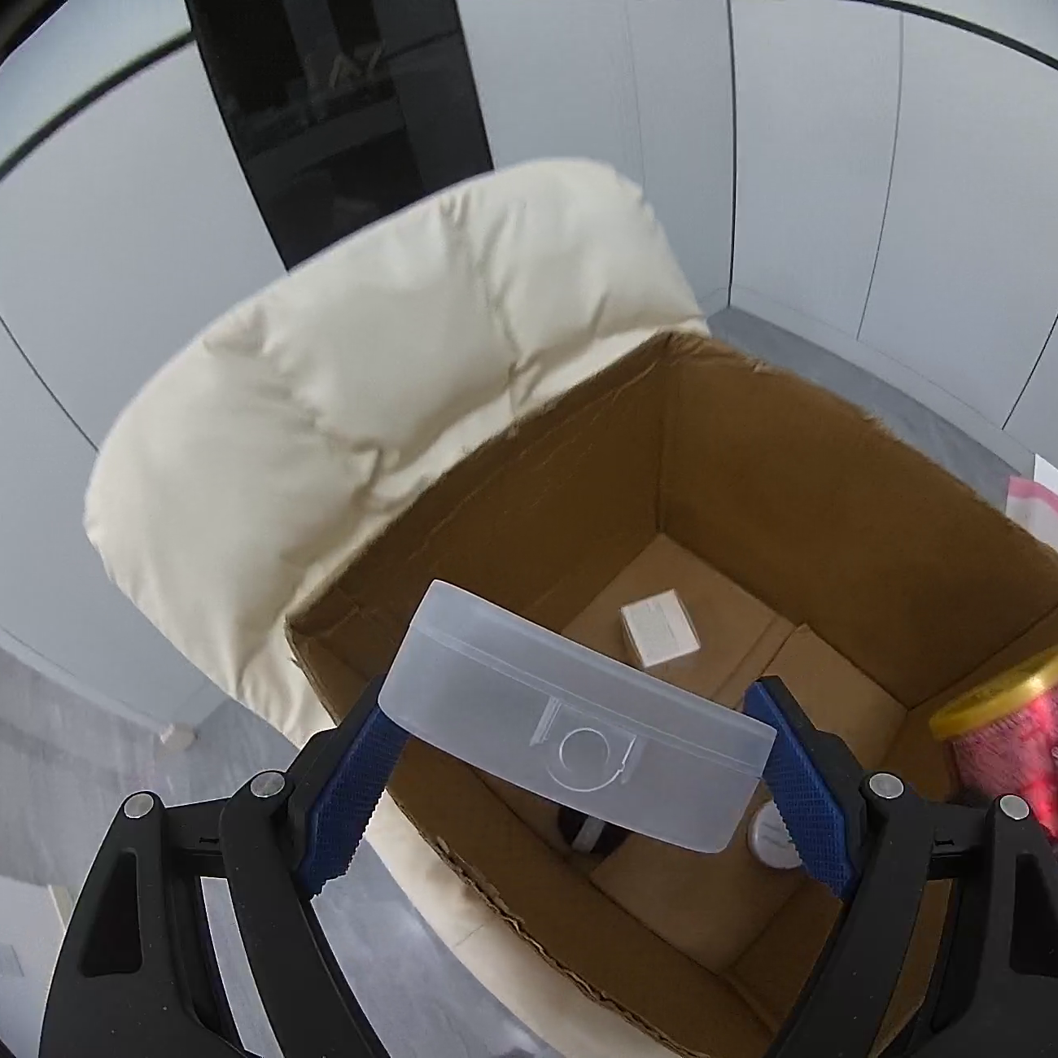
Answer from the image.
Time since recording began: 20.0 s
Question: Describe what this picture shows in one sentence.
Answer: A gripper with blue pads holds a translucent plastic case above a brown cardboard box with a few small items in it, set on a cream padded chair.

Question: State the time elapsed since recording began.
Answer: 20.0 s

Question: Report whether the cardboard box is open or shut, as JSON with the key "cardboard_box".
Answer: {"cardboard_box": "open"}

Question: If you measured straight from the cream armchair at 374,367 to the open cardboard box at 822,489 with a ruler, what would you get? A rough figure will do.
Answer: 30 centimetres

Question: Planning a pinch grasp on the small white box at 659,631: how wide is it? A rough figure will do.
Answer: 5 centimetres

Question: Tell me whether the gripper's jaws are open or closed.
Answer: Open, holding an object between them

